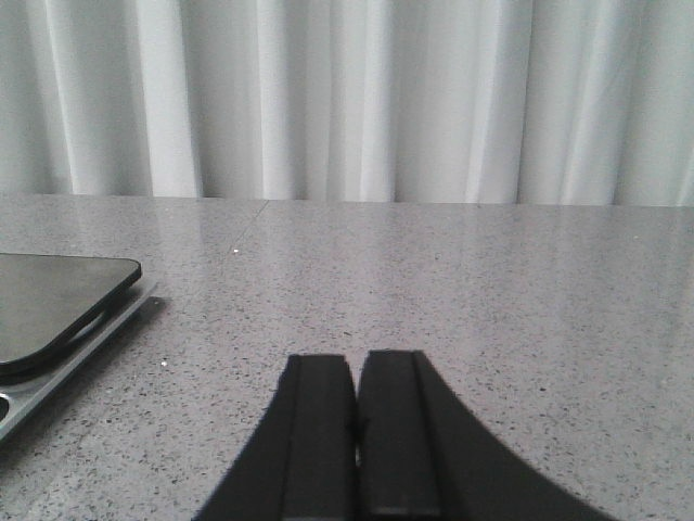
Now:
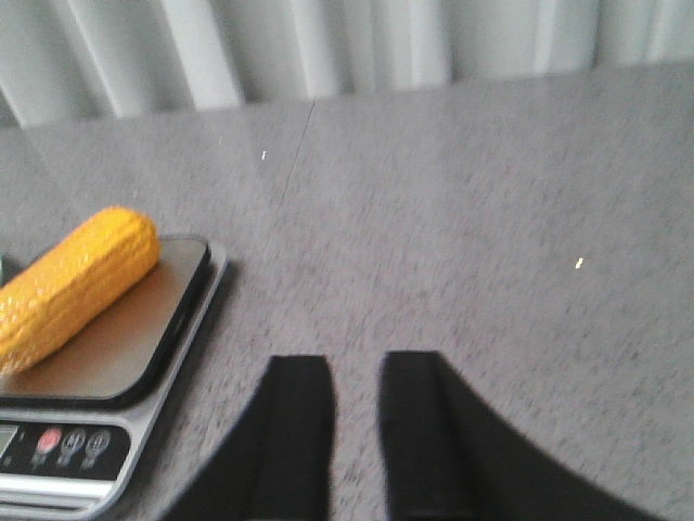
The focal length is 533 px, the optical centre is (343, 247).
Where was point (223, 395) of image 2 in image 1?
[122, 398]
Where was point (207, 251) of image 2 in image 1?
[139, 269]
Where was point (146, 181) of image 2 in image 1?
[89, 238]
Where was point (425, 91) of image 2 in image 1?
[369, 204]
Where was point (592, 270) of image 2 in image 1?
[506, 327]
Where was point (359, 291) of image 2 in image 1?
[284, 327]
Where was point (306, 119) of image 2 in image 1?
[257, 212]
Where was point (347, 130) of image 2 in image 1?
[294, 221]
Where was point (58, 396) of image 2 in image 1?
out of view
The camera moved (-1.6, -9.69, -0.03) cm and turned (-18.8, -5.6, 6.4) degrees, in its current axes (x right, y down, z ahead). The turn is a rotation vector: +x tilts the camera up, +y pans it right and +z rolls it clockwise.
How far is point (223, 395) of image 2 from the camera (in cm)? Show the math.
Match in image 1: (122, 398)
Lens distortion: small
Corrected for the turn = (122, 398) rotated by (18.8, 5.6, -6.4) degrees = (196, 236)
Disparity in y = 236 - 395 = -159 px
Pixels from centre = 236 - 247 = -11 px
Depth = (focal length * move down - pixels from centre * move ahead) / disparity = (533 * (-9.69) - (-11) * (-0.03)) / (-159) = (-5164.77 - 0.33) / (-159) = -5165.1 / (-159) = 32.5 cm
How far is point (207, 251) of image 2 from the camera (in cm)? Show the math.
Match in image 1: (139, 269)
Lens distortion: small
Corrected for the turn = (139, 269) rotated by (18.8, 5.6, -6.4) degrees = (185, 113)
Disparity in y = 113 - 251 = -138 px
Pixels from centre = 113 - 247 = -134 px
Depth = (focal length * move down - pixels from centre * move ahead) / disparity = (533 * (-9.69) - (-134) * (-0.03)) / (-138) = (-5164.77 - 4.02) / (-138) = -5168.79 / (-138) = 37.5 cm
